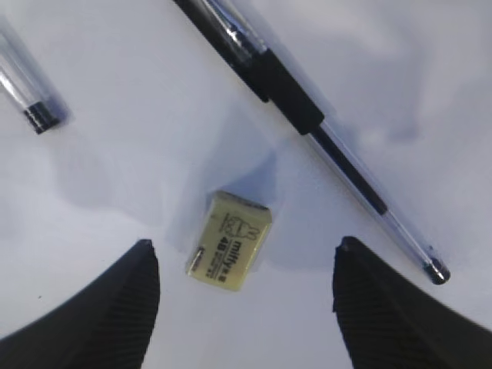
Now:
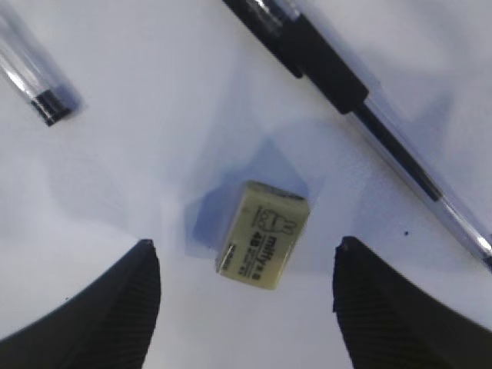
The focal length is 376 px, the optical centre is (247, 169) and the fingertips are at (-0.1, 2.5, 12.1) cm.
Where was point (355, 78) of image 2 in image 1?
[313, 105]
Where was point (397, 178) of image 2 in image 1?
[349, 194]
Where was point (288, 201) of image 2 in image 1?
[253, 210]
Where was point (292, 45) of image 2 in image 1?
[260, 74]
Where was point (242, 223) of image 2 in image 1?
[210, 228]
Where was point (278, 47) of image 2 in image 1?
[248, 75]
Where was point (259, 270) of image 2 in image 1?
[225, 272]
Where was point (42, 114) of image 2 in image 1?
[33, 123]
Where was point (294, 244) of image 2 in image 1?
[258, 249]
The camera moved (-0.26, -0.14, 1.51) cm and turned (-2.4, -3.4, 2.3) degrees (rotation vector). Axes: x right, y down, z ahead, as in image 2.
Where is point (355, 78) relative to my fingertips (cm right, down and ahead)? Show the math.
Same point in image 1: (313, 105)
Lens distortion: small
Without the rotation = (313, 105) rotated by (2.4, 3.4, -2.3) degrees = (334, 85)
Parallax in x = 334 − 355 = -21 px
Pixels from centre = 334 − 247 = 87 px
Depth = (focal length × move right − pixels from centre × move ahead) / parallax = (376 × (-0.26) − 87 × 1.51) / (-21) = (-97.76 − 131.37) / (-21) = -229.13 / (-21) = 10.9 cm
Right of the camera = (x − centre x) × depth / focal length = (355 − 247) × 10.9 / 376 = 3.1 cm
Down from the camera = (y − centre y) × depth / focal length = (78 − 169) × 10.9 / 376 = -2.6 cm
From the fingertips = (right, down, depth) − fingertips = (3.1, -2.6, 10.9) − (-0.1, 2.5, 12.1) = (3.2, -5.1, -1.2) cm
Between the fingers? no
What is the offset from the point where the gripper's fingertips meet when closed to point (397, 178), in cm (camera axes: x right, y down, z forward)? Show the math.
Same point in image 1: (349, 194)
Lens distortion: small
Without the rotation = (349, 194) rotated by (2.4, 3.4, -2.3) degrees = (374, 174)
Parallax in x = 374 − 397 = -23 px
Pixels from centre = 374 − 247 = 127 px
Depth = (focal length × move right − pixels from centre × move ahead) / parallax = (376 × (-0.26) − 127 × 1.51) / (-23) = (-97.76 − 191.77) / (-23) = -289.53 / (-23) = 12.6 cm
Right of the camera = (x − centre x) × depth / focal length = (397 − 247) × 12.6 / 376 = 5.0 cm
Down from the camera = (y − centre y) × depth / focal length = (178 − 169) × 12.6 / 376 = 0.3 cm
From the fingertips = (right, down, depth) − fingertips = (5.0, 0.3, 12.6) − (-0.1, 2.5, 12.1) = (5.1, -2.2, 0.5) cm
Between the fingers? no
